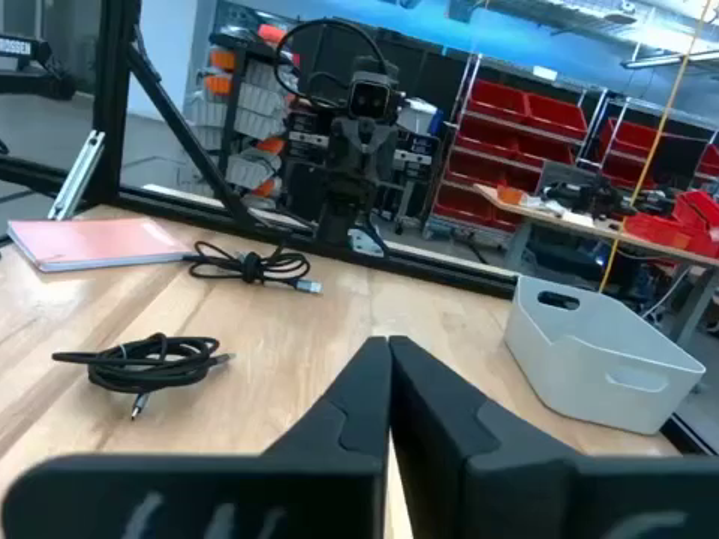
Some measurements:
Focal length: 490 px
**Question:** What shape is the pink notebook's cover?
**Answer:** Rectangular

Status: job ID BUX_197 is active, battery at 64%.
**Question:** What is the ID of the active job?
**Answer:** The active job ID is BUX_197.

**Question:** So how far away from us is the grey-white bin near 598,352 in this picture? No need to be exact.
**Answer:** 0.4 m

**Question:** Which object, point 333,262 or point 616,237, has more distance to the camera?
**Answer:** Point 616,237

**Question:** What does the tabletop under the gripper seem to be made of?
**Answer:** Light-coloured wood

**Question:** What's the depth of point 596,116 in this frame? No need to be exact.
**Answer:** 4.2 m

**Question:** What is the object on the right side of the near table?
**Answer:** A white plastic bin with handle holes

